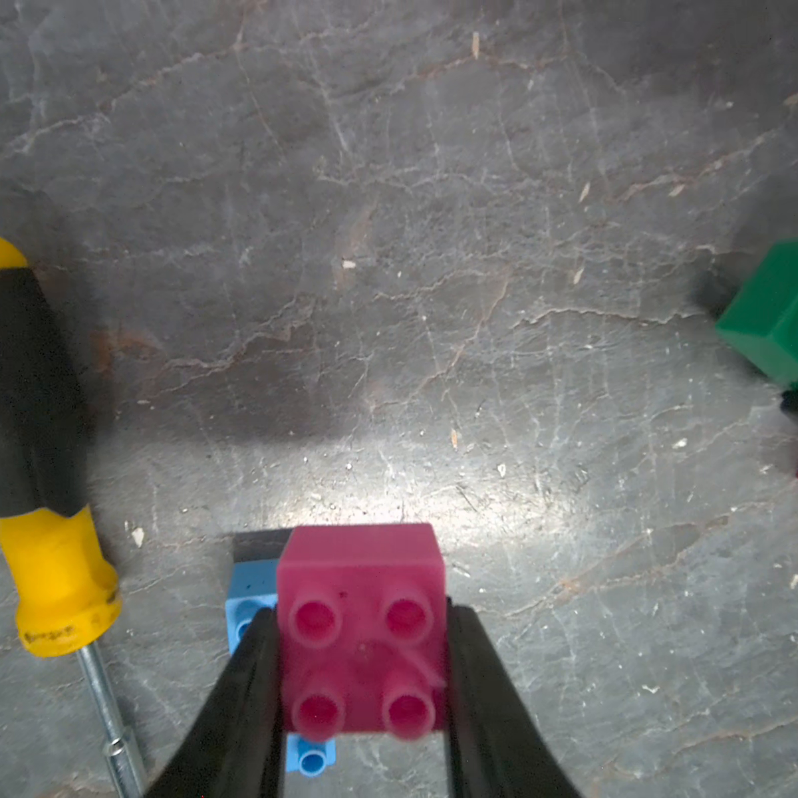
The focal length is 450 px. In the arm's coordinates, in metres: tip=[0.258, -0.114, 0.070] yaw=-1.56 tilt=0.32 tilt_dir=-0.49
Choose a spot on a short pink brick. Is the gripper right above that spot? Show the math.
Short pink brick: at (361, 623)
Where the gripper would land: (359, 641)
Error right in the picture ≈ -0.001 m
Error up in the picture ≈ 0.012 m
Picture right, in the arm's axes = (cos(yaw), sin(yaw)) = (cos(-1.56), sin(-1.56)) = (0.011, -1.000)
Picture up, in the arm's axes = (-sin(yaw), cos(yaw)) = (1.000, 0.011)
Move = error right · picture right + error up · picture up = -0.001 · (0.011, -1.000) + 0.012 · (1.000, 0.011) = (0.012, 0.001) m
Target = tip + move = (0.258, -0.114) + (0.012, 0.001) = (0.270, -0.113) m
Distance to move = √(0.012² + 0.001²) = 0.012 m
Lined up (within 0.02 m)? 0.012 < 0.02, so yes
